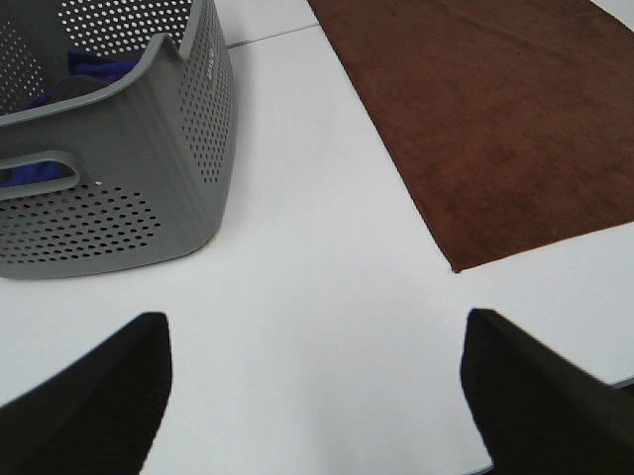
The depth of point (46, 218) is 39.2 cm.
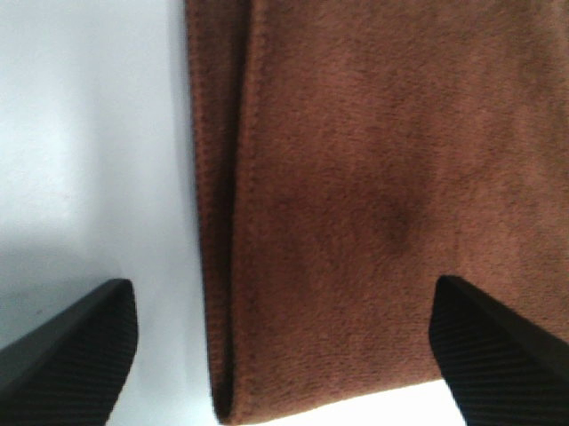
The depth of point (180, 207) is 12.8 cm.
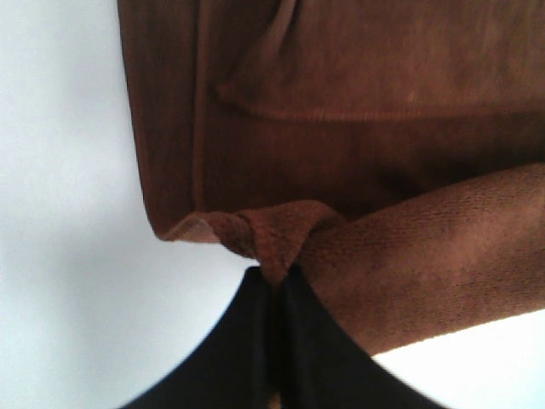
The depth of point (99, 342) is 17.8 cm.
